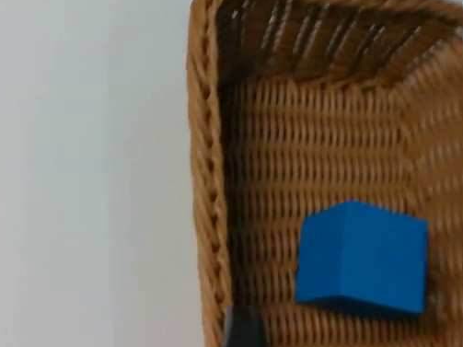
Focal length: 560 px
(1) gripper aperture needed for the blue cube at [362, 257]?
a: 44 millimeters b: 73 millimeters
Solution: b
